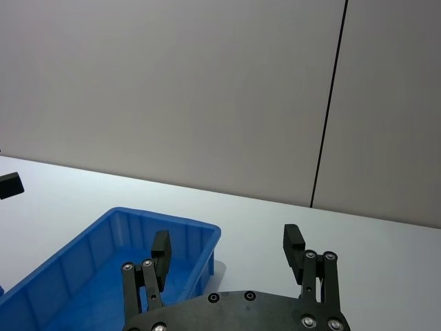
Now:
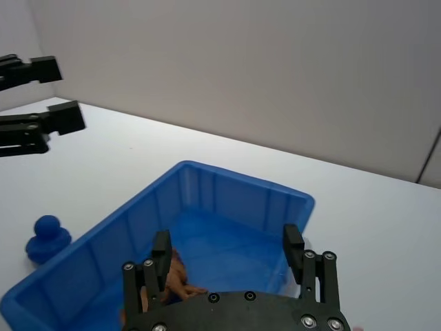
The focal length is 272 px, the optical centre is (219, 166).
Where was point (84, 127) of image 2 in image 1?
[23, 190]
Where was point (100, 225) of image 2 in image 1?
[35, 272]
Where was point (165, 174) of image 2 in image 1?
[96, 221]
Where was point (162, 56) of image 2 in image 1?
[94, 113]
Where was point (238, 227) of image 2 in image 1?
hidden
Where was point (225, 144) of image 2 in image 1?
[156, 188]
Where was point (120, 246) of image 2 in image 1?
[55, 290]
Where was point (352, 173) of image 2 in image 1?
[262, 204]
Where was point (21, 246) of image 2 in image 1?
out of view
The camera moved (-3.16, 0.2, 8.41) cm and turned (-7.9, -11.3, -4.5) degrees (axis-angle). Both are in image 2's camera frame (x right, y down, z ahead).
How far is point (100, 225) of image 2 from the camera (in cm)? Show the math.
In image 1: (35, 272)
Lens distortion: small
With the camera's turn undone = (35, 272) rotated by (7.9, 11.3, 4.5) degrees = (105, 212)
Disparity in y = 212 - 225 = -13 px
Pixels from centre = 212 - 166 = 46 px
Depth = (focal length * move down - pixels from centre * move ahead) / disparity = (272 * 0.2 - 46 * 8.41) / (-13) = (54.4 - 386.86) / (-13) = -332.46 / (-13) = 25.6 cm
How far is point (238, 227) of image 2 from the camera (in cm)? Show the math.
In image 1: hidden, so can't triangulate
Depth by eye ≈ 35.4 cm
